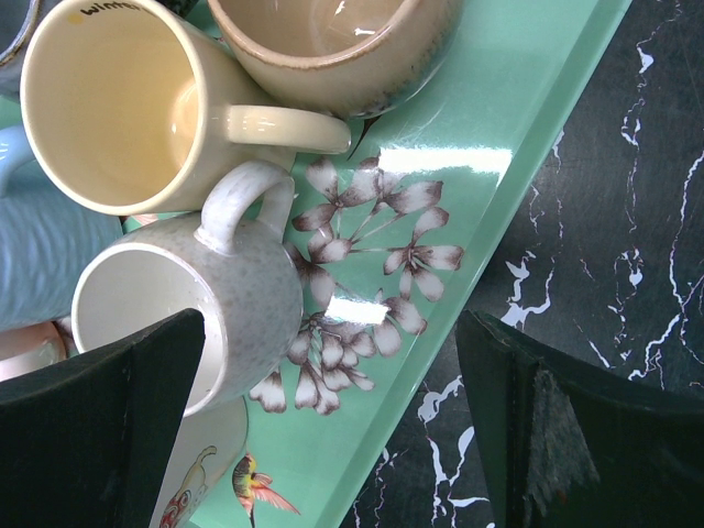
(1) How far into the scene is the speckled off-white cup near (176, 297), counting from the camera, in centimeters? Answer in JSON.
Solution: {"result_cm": 24.0}
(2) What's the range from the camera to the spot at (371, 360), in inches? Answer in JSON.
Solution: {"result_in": 10.0}
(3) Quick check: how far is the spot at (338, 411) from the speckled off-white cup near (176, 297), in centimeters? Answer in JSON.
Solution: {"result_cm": 11.7}
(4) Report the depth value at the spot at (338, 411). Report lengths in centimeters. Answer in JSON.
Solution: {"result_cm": 26.6}
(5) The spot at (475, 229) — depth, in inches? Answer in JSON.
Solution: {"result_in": 9.0}
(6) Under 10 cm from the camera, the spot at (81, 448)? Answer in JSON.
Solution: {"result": true}
